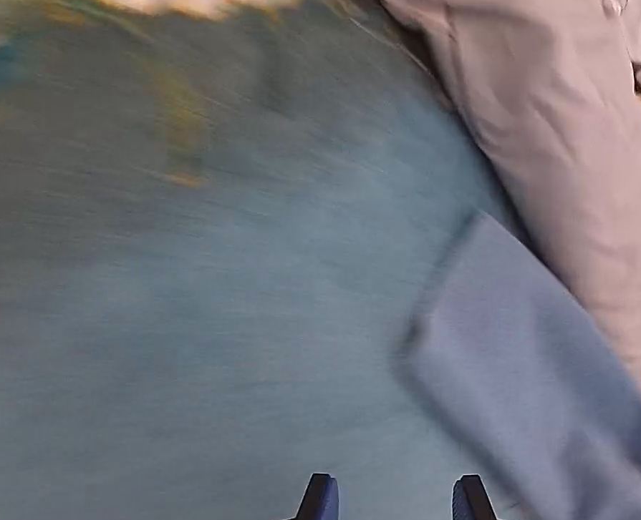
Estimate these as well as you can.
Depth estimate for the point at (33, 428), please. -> Looks like 0.093 metres.
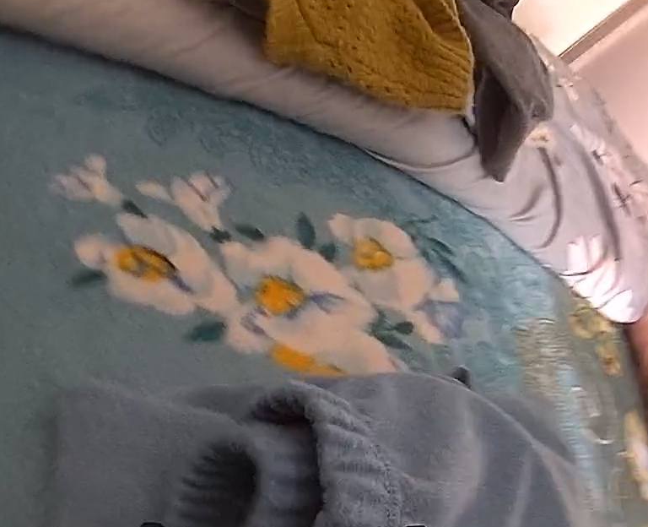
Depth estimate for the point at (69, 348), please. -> Looks like 0.172 metres.
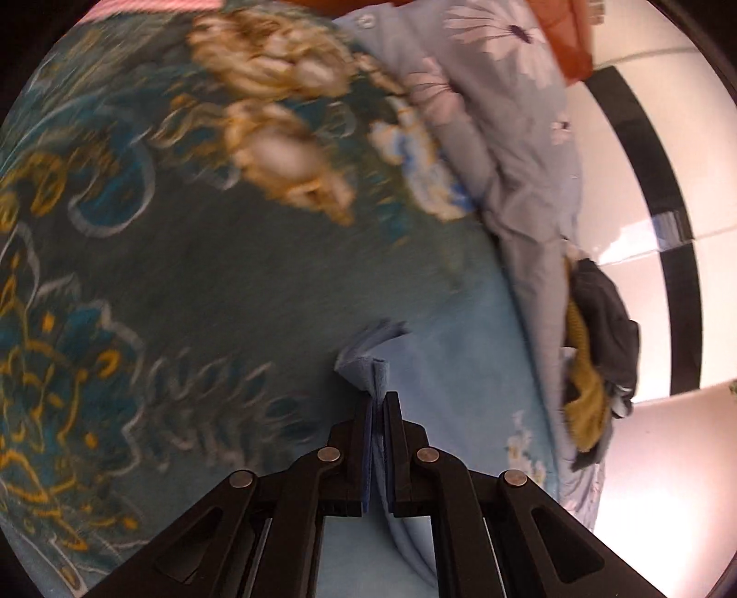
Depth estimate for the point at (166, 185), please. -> Looks like 0.115 metres.
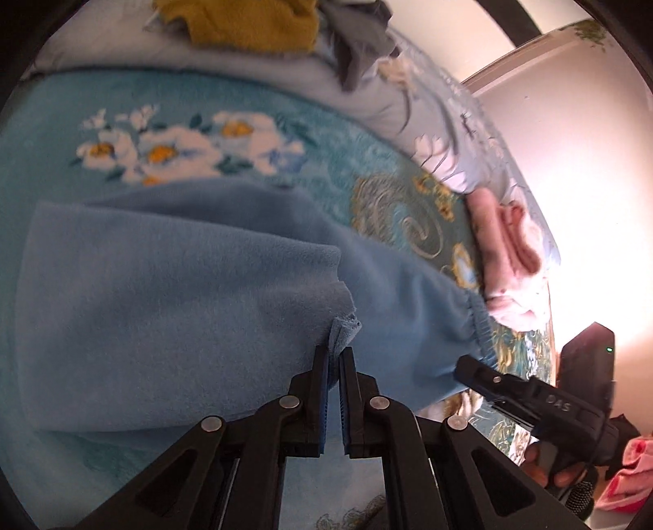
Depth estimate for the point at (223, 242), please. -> Looks like 0.131 metres.
